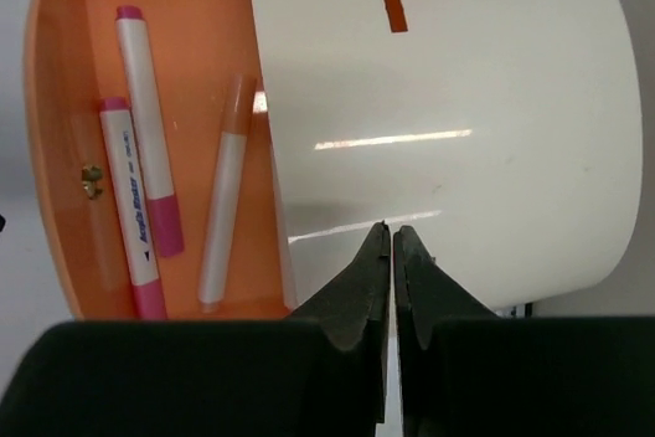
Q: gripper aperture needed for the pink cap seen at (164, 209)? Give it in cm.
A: 1.4 cm
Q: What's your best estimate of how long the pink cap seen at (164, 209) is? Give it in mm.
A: 29 mm
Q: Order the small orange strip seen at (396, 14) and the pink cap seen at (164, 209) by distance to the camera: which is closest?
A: The small orange strip
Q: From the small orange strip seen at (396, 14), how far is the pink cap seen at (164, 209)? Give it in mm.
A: 146 mm
